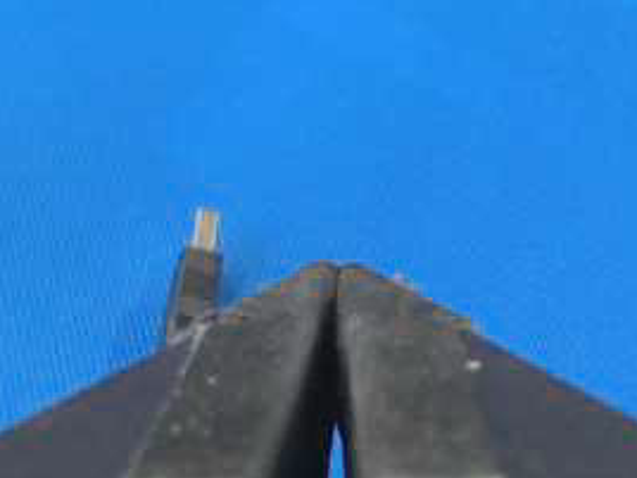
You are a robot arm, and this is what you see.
Where in the image can you see the plug?
Answer:
(x=203, y=265)
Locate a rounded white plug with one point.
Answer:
no rounded white plug visible
Estimate how far the spot at pixel (x=22, y=348) lies from the spot at pixel (x=552, y=353) in the physical scene. (Unit: mm) Just the number.
Answer:
99
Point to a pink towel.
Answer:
can't see any pink towel
